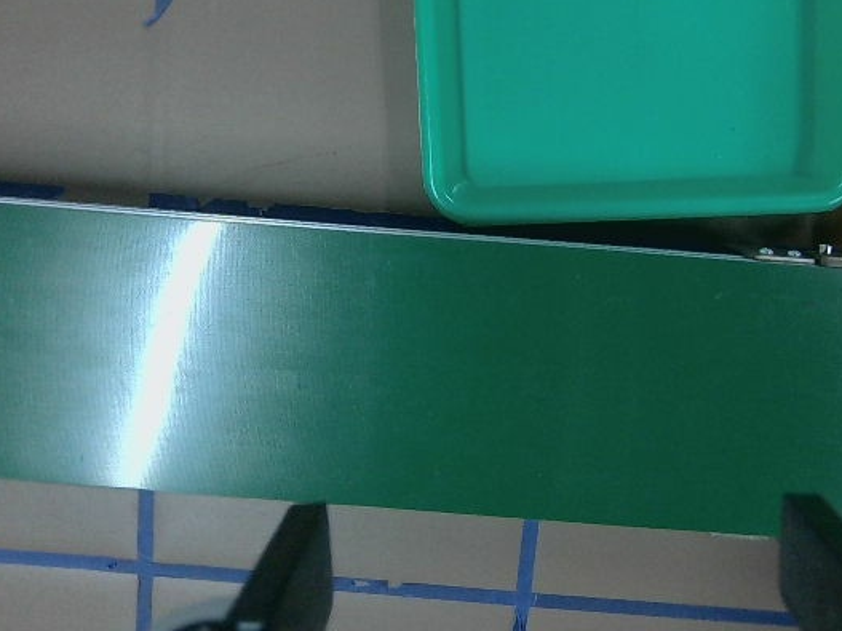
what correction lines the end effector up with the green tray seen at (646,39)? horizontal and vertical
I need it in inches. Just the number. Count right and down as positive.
2.9, -5.8
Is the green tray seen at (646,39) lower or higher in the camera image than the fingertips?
Higher
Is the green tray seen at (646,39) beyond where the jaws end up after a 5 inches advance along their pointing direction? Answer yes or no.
Yes
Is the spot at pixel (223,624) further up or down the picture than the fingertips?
Down
